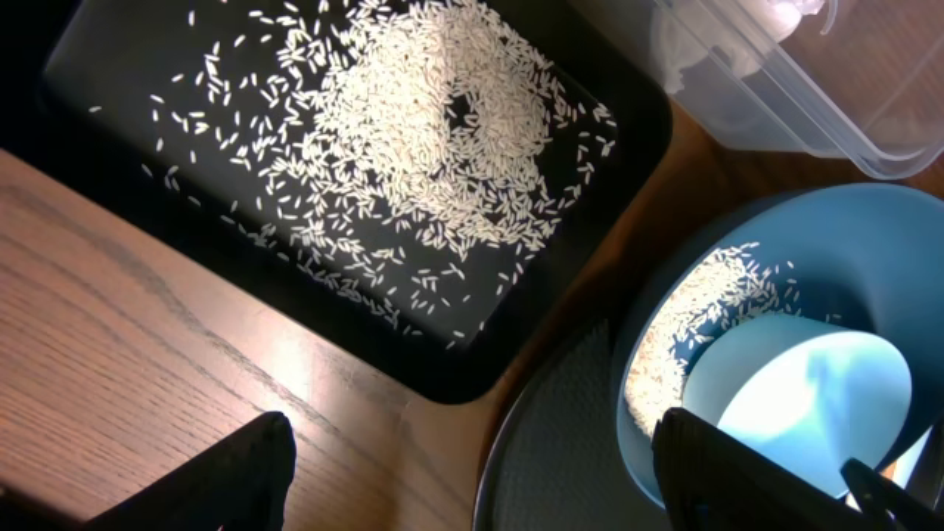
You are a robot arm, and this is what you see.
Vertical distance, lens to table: 0.266 m.
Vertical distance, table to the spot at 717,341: 0.016 m.
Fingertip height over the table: 0.180 m.
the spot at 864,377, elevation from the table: 0.050 m.
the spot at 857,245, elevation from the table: 0.031 m.
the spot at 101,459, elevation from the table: 0.000 m.
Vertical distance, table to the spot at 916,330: 0.037 m.
